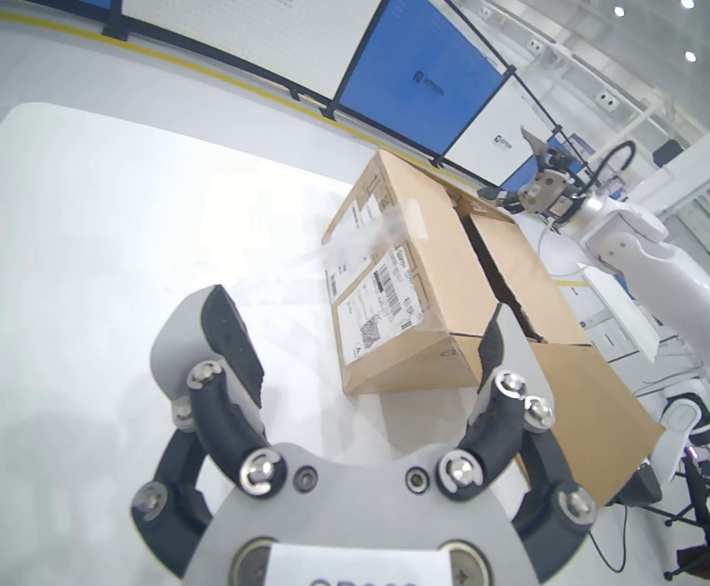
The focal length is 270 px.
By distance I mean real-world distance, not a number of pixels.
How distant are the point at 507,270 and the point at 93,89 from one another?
74.93 inches

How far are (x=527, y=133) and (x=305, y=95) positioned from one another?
2343mm

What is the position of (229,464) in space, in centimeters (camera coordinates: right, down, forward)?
(-3.3, 4.2, 6.4)

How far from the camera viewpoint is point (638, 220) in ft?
1.148

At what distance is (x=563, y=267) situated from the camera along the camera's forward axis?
3.835m

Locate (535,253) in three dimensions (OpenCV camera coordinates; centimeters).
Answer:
(28.6, -6.5, 42.8)

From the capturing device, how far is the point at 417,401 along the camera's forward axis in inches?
13.58

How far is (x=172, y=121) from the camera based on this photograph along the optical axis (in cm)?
128.6

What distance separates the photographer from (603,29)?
3.626 meters

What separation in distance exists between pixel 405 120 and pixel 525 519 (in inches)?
123.61

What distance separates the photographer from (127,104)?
46.63 inches

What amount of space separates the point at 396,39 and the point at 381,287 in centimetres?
260.8

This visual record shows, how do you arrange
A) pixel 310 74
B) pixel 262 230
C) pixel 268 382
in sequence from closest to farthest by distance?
pixel 268 382 < pixel 262 230 < pixel 310 74

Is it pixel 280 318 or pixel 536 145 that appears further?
pixel 536 145

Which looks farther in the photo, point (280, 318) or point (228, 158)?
point (228, 158)

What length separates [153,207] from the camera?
0.292 metres

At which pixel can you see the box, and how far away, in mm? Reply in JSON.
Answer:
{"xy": [421, 267], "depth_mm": 221}

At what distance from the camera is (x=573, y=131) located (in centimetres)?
459.0
